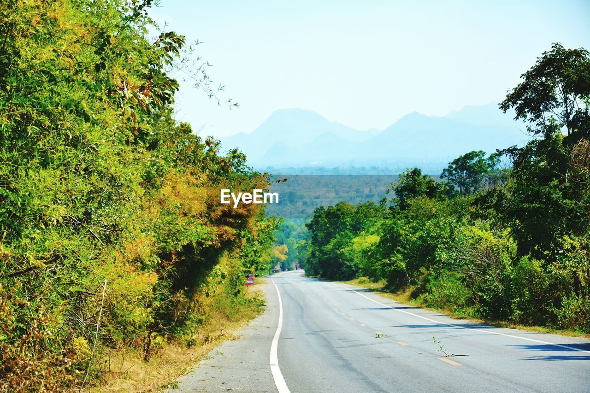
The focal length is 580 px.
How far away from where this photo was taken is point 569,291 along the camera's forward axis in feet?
68.9

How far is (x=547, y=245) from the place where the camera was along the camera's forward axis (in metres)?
20.9

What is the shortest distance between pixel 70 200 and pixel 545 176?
1891 cm

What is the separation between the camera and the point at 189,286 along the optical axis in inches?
623

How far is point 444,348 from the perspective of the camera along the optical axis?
46.9 feet

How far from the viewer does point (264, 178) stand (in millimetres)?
19766

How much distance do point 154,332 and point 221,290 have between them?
6.18 m

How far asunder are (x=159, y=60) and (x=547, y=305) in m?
16.7

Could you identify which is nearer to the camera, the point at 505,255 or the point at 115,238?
the point at 115,238

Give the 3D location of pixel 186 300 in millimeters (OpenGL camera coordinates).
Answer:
(-2929, -2823, -15727)

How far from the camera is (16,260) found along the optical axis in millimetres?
6770

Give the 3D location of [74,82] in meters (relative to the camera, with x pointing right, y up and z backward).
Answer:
(-2.85, 1.48, -7.49)

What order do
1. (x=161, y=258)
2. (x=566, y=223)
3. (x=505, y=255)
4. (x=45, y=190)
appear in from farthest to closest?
(x=505, y=255) → (x=566, y=223) → (x=161, y=258) → (x=45, y=190)

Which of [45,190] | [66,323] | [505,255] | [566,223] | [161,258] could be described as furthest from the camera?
[505,255]

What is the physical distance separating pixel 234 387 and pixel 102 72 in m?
5.25

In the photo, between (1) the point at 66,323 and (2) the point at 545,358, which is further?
(2) the point at 545,358

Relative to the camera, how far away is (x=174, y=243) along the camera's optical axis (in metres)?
13.5

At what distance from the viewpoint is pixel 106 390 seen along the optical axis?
28.8 ft

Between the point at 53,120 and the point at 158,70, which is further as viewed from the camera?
the point at 158,70

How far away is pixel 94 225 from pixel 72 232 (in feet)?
1.44

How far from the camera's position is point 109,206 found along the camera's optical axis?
28.1 feet

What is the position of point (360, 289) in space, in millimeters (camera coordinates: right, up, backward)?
(7243, -10216, -64000)

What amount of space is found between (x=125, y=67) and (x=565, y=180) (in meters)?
17.2
